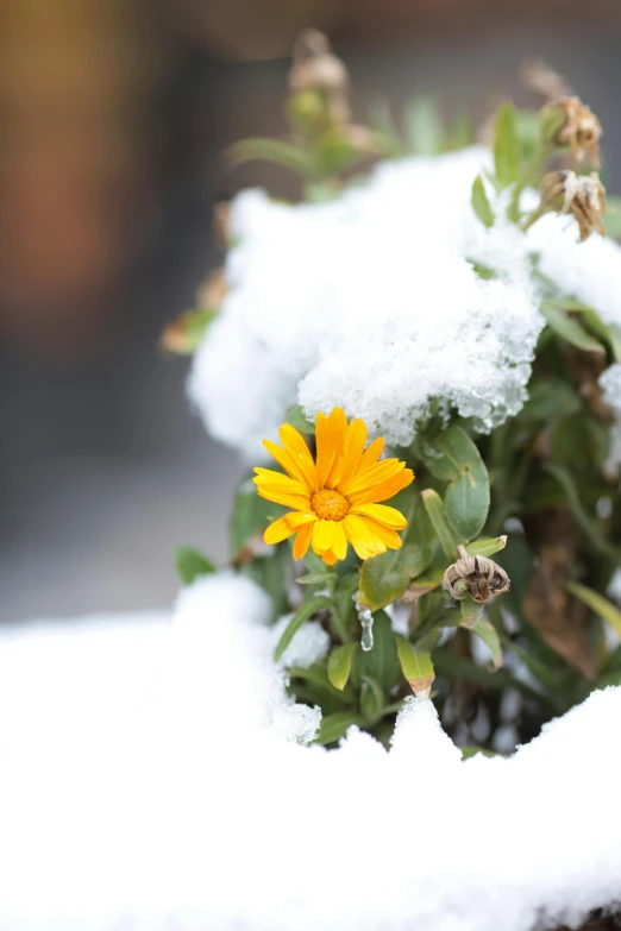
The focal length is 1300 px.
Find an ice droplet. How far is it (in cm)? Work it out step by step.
Location: (365, 626)
Edge pixels: (357, 592), (368, 652)
Size in the image = √((368 - 357)² + (652 - 592)²) = 61 px
Real size ≈ 1.9 cm
Depth = focal length · real size / size in the image = 1300 · 1.9 / 61 = 40.5 cm
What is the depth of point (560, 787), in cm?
36.7
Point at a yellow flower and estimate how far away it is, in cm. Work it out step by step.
Location: (334, 491)
Edge pixels: (280, 436), (397, 548)
Size in the image = √((397 - 280)² + (548 - 436)²) = 162 px
Real size ≈ 4.8 cm
Depth = focal length · real size / size in the image = 1300 · 4.8 / 162 = 38.5 cm
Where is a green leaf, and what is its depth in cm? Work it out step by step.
Location: (399, 561)
Edge pixels: (371, 610), (421, 502)
Size in the image = √((421 - 371)² + (610 - 502)²) = 119 px
Real size ≈ 3.7 cm
Depth = focal length · real size / size in the image = 1300 · 3.7 / 119 = 40.4 cm
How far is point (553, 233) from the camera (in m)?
0.462
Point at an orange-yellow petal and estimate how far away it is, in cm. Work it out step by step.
Location: (328, 442)
Edge pixels: (320, 488), (336, 408)
Size in the image = √((336 - 320)² + (488 - 408)²) = 82 px
Real size ≈ 2.4 cm
Depth = focal length · real size / size in the image = 1300 · 2.4 / 82 = 38.0 cm
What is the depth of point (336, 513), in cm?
38.1
